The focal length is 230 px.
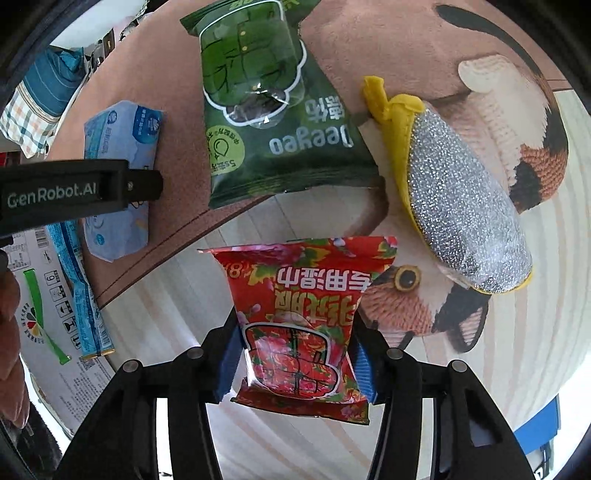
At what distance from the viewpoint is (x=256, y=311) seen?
9.1 centimetres

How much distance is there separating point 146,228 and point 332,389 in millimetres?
157

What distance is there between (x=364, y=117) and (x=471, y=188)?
0.243ft

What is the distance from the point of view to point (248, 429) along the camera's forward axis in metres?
0.18

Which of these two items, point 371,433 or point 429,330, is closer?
point 429,330

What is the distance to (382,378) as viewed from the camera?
0.06 m

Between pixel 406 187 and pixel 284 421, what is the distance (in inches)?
8.44

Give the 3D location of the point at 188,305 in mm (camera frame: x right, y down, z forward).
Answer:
(-77, 41, 151)

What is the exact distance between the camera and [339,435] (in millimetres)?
165

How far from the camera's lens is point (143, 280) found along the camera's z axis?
0.505 feet

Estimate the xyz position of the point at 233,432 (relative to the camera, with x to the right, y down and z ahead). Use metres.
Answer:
(-0.067, 0.207, 0.189)

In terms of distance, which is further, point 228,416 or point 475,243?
point 228,416

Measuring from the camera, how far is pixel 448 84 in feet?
0.28

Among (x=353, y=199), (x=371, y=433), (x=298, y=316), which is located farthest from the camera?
(x=371, y=433)

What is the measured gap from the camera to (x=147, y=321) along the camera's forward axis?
0.17m

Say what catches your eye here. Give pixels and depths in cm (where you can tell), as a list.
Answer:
- red wet-wipe pack (299,325): 8.7 cm
- green wipe pack (266,107)
- thin blue sachet (79,292)

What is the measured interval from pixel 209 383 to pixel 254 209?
9.3cm

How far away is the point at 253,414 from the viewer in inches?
6.82
